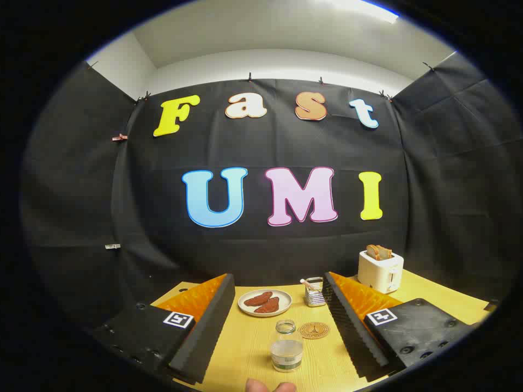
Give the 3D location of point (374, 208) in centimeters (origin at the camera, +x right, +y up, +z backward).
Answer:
(61.4, -7.5, -82.8)

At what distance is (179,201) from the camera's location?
783 mm

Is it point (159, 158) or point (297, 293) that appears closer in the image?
point (297, 293)

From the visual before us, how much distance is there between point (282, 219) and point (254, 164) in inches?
12.60

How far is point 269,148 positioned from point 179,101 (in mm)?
701

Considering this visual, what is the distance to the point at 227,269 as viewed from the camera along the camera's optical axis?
74.5cm

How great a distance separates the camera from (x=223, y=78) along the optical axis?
94.5cm

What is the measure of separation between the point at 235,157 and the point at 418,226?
3.856ft

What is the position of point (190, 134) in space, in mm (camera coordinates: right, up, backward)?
(-375, 364, -836)

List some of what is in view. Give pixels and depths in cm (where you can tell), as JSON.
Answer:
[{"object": "white toaster", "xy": [380, 270], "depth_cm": 45.3}, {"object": "round brown coaster", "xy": [313, 330], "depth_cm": 32.6}, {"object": "plate", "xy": [265, 302], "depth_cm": 53.4}, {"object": "ribbed metal cup", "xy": [315, 293], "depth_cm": 48.6}, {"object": "small clear bottle", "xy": [287, 348]}, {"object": "wooden table", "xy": [248, 348]}]

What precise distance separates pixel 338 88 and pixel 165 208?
1366 mm

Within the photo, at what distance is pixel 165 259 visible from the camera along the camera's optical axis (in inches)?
29.33

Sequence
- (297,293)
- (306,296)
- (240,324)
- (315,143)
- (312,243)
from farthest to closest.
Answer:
(315,143), (312,243), (297,293), (306,296), (240,324)

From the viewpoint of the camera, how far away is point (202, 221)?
2.517 feet

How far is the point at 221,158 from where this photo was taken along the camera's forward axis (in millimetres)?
819

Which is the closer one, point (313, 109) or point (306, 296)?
point (306, 296)

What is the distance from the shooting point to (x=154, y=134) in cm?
83.7

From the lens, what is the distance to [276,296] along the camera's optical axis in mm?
585
